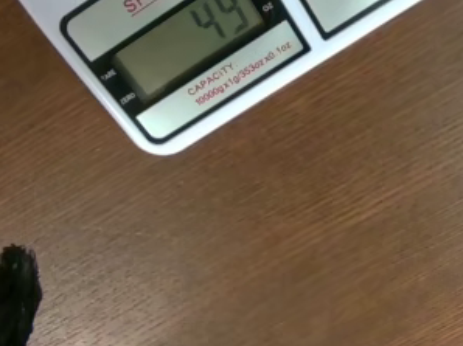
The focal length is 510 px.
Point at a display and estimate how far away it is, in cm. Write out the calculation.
Pixel: (218, 19)
Edge pixels: (128, 77), (249, 0)
Size in pixels = √((249 − 128)² + (77 − 0)²) = 143 px
True size ≈ 5.0 cm
Depth = focal length × true size / size in pixels = 510 × 5.0 / 143 = 17.8 cm
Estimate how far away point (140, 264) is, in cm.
21.7
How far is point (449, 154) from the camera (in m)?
0.211
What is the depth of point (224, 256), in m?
0.218
